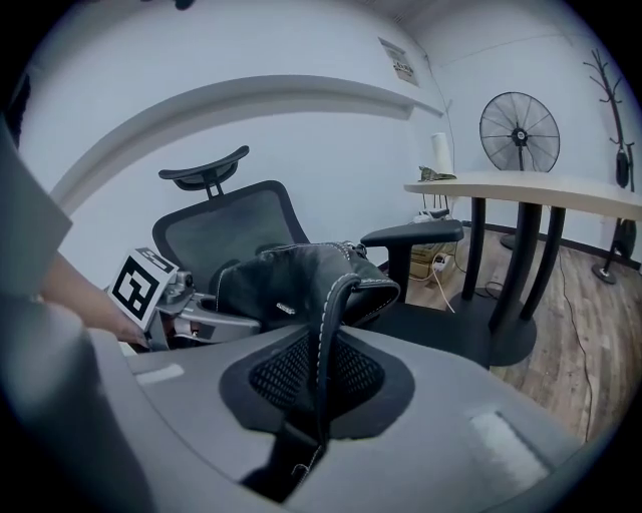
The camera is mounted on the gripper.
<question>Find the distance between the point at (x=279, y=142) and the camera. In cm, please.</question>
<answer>70.4cm</answer>
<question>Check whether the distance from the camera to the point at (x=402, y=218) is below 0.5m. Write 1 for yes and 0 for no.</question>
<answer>0</answer>
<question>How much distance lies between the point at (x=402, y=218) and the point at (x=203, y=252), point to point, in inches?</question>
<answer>54.9in</answer>
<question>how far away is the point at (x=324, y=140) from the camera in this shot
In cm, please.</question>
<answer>79.9cm</answer>
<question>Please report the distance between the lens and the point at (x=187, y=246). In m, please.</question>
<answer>0.401m</answer>
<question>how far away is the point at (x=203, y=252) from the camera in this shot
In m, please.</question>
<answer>0.413m</answer>
